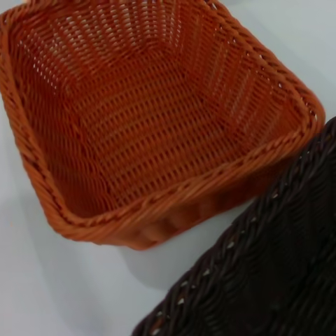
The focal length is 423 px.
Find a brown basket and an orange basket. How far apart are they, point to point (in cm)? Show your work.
Brown basket: pixel (317, 258), depth ≈ 30.4 cm
Orange basket: pixel (142, 119), depth ≈ 41.9 cm
Gap across the image ≈ 18.0 cm
Depth gap = 41.9 - 30.4 = 11.5 cm
Total distance = √(gap across the image² + depth gap²) = √(18.0² + 11.5²) = 21.4 cm
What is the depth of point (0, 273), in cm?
34.9
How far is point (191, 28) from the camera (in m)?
0.435
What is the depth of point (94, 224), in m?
0.258
